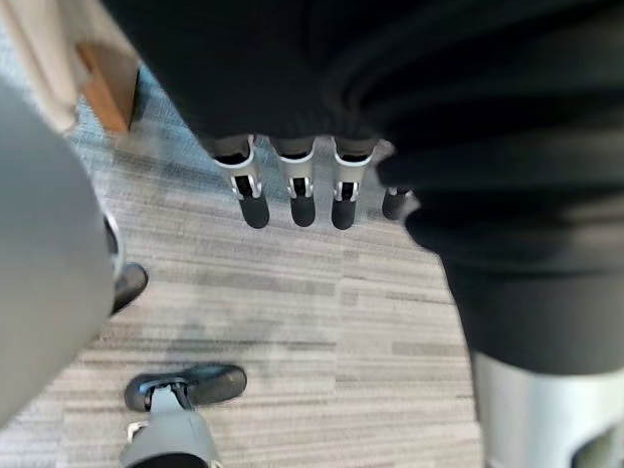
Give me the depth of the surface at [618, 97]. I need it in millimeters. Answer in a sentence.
The depth is 46mm.

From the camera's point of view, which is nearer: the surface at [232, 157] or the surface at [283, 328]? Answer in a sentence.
The surface at [232, 157] is closest.

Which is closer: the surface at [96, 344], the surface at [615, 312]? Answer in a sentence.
The surface at [615, 312] is closer.

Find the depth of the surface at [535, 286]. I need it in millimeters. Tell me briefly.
59mm.

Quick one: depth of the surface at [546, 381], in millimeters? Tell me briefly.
Roughly 62mm from the viewpoint.

